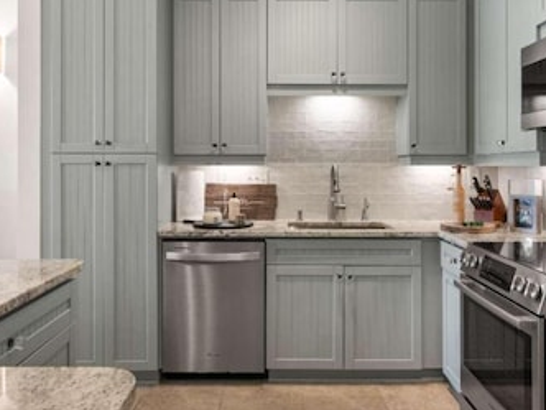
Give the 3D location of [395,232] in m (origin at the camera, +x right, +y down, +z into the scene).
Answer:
(0.75, 0.17, 3.44)

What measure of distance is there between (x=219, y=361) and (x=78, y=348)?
855mm

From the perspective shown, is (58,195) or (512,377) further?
(58,195)

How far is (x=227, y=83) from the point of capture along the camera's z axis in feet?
12.2

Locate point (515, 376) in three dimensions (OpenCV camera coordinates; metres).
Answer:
(0.94, 0.66, 2.18)

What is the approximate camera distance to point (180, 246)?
347 centimetres

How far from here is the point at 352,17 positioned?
370 cm

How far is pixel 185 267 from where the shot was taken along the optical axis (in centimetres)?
347

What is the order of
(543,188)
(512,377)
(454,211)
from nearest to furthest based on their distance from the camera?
1. (512,377)
2. (543,188)
3. (454,211)

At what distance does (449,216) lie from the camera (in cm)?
397

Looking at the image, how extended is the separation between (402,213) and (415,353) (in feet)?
3.30

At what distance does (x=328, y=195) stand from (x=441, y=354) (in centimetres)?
130

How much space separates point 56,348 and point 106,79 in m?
1.82

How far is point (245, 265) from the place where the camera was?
136 inches

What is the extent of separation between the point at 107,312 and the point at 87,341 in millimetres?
211

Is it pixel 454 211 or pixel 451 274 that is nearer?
pixel 451 274

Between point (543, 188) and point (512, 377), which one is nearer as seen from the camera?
point (512, 377)

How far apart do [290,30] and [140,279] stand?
188 centimetres

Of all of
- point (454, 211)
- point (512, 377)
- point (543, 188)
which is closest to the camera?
point (512, 377)

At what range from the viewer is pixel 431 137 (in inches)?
146

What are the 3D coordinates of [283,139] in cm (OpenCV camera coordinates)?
(8, -47, 399)

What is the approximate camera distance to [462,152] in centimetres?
372

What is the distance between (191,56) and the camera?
3.72 m
